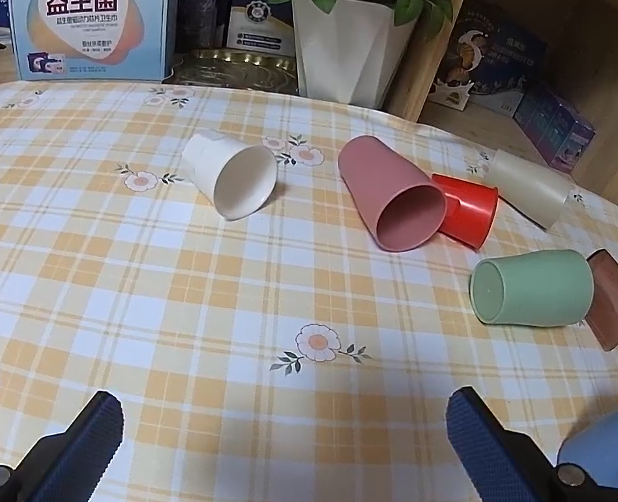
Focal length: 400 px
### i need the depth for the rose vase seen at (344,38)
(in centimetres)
About 44.0 cm

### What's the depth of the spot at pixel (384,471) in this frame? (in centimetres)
About 21.5 cm

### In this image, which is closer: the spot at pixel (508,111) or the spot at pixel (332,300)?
The spot at pixel (332,300)

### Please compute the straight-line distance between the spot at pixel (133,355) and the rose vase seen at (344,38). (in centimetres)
About 41.6 cm

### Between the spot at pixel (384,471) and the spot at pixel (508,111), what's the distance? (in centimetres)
About 82.5 cm

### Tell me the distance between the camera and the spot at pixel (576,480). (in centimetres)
About 6.2 cm

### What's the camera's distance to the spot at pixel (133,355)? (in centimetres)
About 22.9 cm

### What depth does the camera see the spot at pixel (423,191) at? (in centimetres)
About 34.3 cm

